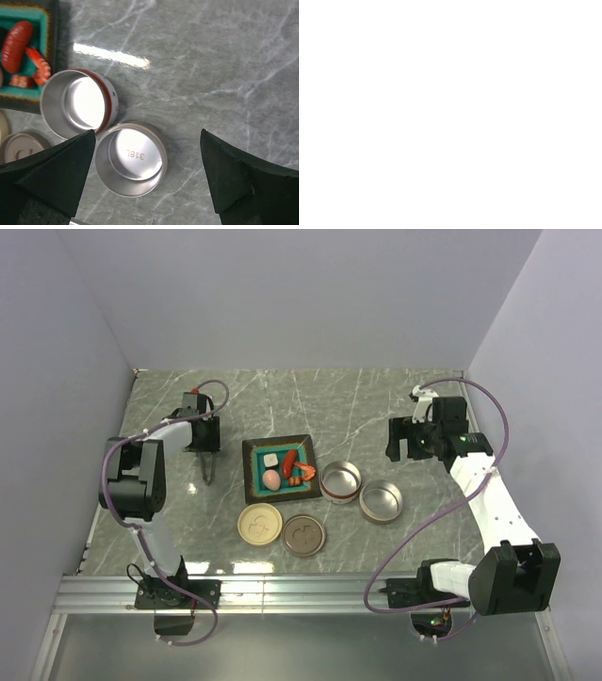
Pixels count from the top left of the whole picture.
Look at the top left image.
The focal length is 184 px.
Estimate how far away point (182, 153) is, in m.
0.32
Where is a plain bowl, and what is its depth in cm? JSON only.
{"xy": [131, 159], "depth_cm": 32.8}
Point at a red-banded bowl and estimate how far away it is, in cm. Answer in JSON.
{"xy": [77, 104], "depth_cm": 33.5}
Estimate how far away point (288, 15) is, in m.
0.27
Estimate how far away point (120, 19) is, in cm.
31.0
